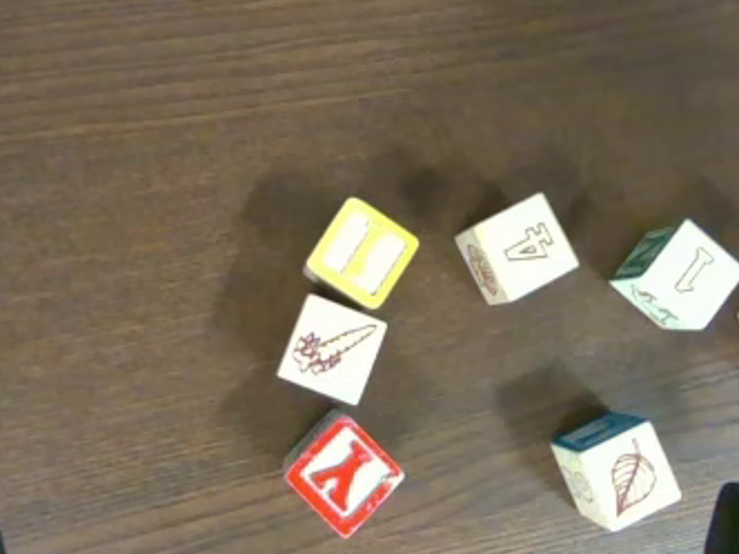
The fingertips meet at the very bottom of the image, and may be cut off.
What's the camera depth reading for the yellow-faced cube at [366, 250] in cm?
The camera is 25.2 cm from the yellow-faced cube at [366, 250].
Please report the distance between the fingertips and the red-bordered cube at [341, 470]. Measure in cm.
15.3 cm.
Where does the yellow-faced cube at [366, 250] sit laterally compared with the fingertips in cm?
Estimate: 0.2 cm to the right.
